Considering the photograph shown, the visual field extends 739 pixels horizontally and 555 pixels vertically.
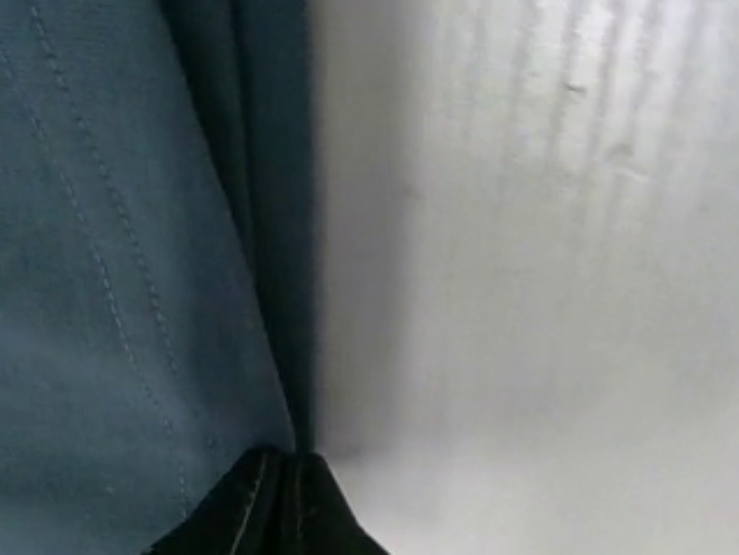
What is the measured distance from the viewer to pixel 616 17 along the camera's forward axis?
11.2 centimetres

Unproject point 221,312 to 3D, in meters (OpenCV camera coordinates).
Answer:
(-0.021, 0.005, 0.131)

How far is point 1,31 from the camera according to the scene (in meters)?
0.111

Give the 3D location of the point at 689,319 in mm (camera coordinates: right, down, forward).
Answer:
(46, 6, 135)

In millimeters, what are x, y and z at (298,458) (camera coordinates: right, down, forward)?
(-11, 27, 133)

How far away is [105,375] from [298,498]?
4.2cm

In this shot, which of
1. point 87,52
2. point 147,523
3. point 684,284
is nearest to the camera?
point 87,52

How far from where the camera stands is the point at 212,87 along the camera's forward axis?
0.375ft

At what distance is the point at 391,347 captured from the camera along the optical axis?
13.8cm

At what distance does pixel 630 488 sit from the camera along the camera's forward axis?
0.154 meters

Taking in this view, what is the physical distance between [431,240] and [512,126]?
1.9 cm

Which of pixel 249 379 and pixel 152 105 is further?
pixel 249 379

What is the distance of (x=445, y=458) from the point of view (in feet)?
0.495

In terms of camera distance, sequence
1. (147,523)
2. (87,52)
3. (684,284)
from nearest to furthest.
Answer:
1. (87,52)
2. (684,284)
3. (147,523)

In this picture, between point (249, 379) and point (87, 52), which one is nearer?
point (87, 52)

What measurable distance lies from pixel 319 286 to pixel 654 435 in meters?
0.060

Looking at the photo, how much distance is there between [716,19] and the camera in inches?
4.38

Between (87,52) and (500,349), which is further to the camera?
(500,349)

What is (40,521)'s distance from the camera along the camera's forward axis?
0.523 ft

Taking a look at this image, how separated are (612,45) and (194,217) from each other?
2.24 inches

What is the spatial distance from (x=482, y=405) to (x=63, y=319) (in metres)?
0.066

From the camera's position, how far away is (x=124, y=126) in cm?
11.6

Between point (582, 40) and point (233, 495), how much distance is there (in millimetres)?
71
